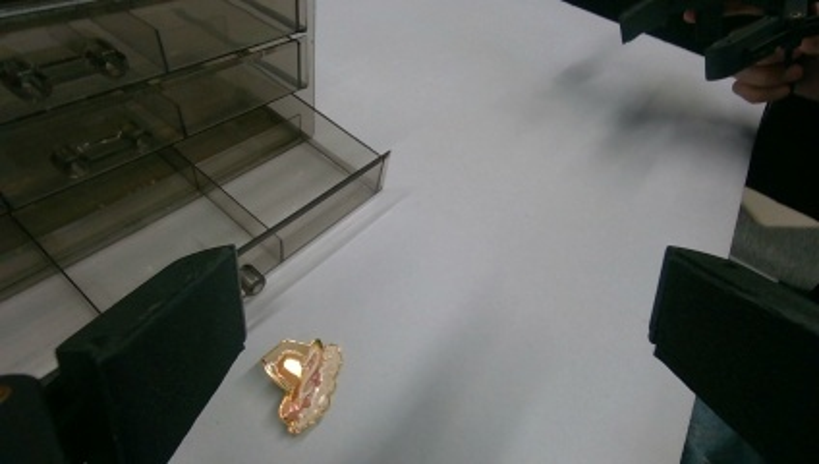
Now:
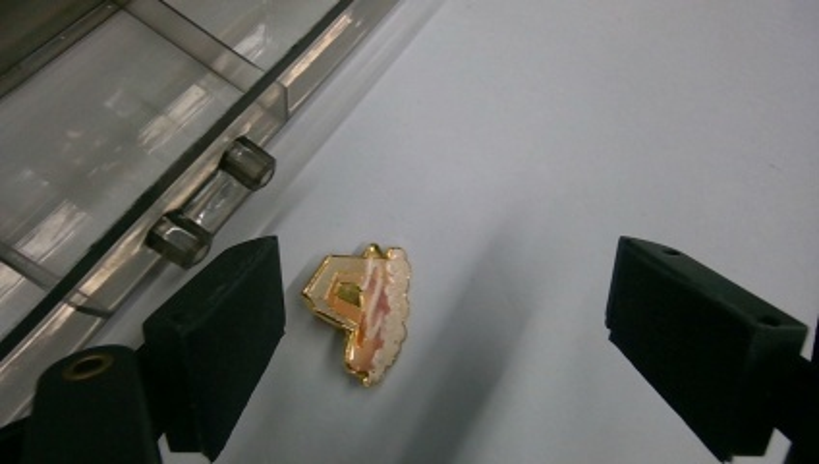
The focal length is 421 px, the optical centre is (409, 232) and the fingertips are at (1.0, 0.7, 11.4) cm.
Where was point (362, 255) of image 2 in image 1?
[308, 344]
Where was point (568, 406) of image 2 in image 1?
out of view
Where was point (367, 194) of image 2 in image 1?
[323, 310]
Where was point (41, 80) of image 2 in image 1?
[148, 229]
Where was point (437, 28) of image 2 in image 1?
[394, 214]
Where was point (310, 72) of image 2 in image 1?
[299, 233]
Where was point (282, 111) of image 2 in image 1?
[278, 254]
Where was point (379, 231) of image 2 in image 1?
[326, 334]
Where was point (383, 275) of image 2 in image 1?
[319, 359]
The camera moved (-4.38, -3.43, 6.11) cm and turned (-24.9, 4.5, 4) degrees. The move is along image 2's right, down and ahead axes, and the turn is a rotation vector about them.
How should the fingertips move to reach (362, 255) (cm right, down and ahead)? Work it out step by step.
Same point in image 1: (308, 344)
Lens distortion: small
Corrected for the turn = (308, 344) rotated by (24.9, -4.5, -4) degrees = (276, 166)
Disparity in y = 166 - 255 = -89 px
Pixels from centre = 166 - 232 = -66 px
Depth = (focal length · move down - pixels from centre · move ahead) / disparity = (421 · (-3.43) - (-66) · 6.11) / (-89) = (-1444.03 - (-403.26)) / (-89) = -1040.77 / (-89) = 11.7 cm
Right of the camera = (x - centre x) · depth / focal length = (362 - 409) · 11.7 / 421 = -1.3 cm
Down from the camera = (y - centre y) · depth / focal length = (255 - 232) · 11.7 / 421 = 0.6 cm
Offset = (right, down, depth) - fingertips = (-1.3, 0.6, 11.7) - (1.0, 0.7, 11.4) = (-2.3, -0.1, 0.3) cm
Would closing now pinch that exact spot? maybe
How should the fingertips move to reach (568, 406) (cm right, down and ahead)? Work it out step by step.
Same point in image 1: out of view, so can't triangulate
Depth by eye ≈ 12.6 cm
Right of the camera = (x - centre x) · depth / focal length = (568 - 409) · 12.6 / 421 = 4.8 cm
Down from the camera = (y - centre y) · depth / focal length = (406 - 232) · 12.6 / 421 = 5.2 cm
Offset = (right, down, depth) - fingertips = (4.8, 5.2, 12.6) - (1.0, 0.7, 11.4) = (3.8, 4.5, 1.2) cm
Would closing now pinch that exact spot? no
